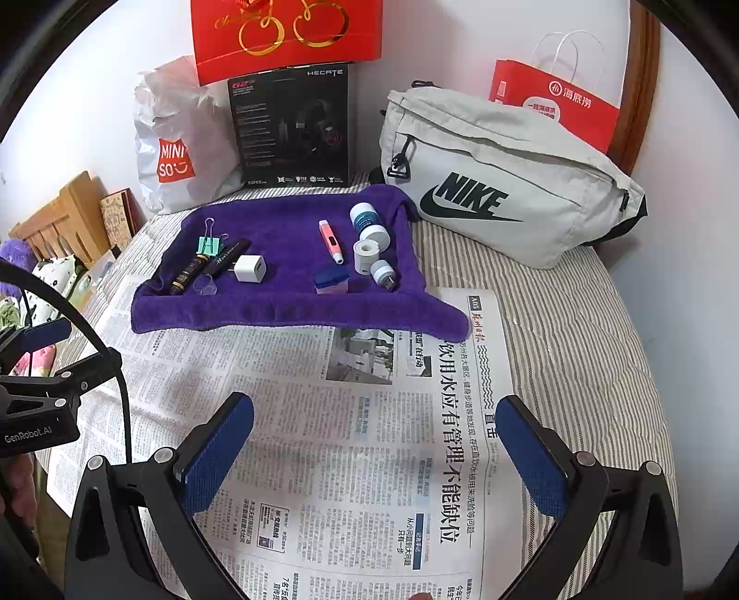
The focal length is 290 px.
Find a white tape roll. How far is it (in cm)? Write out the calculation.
Location: (365, 249)
Edges: (366, 239), (366, 274)
Span in pixels = 274 − 239 = 35 px
True span ≈ 4.1 cm
Distance = focal length × true span ÷ span in pixels = 290 × 4.1 ÷ 35 = 34.0 cm
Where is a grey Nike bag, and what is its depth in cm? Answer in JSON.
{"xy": [496, 173], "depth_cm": 30.9}
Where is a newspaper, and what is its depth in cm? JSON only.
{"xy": [373, 480], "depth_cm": 19.3}
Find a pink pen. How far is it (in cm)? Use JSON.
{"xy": [329, 238], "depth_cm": 34.9}
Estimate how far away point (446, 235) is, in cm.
39.7
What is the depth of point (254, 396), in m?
0.235
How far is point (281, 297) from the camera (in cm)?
26.1
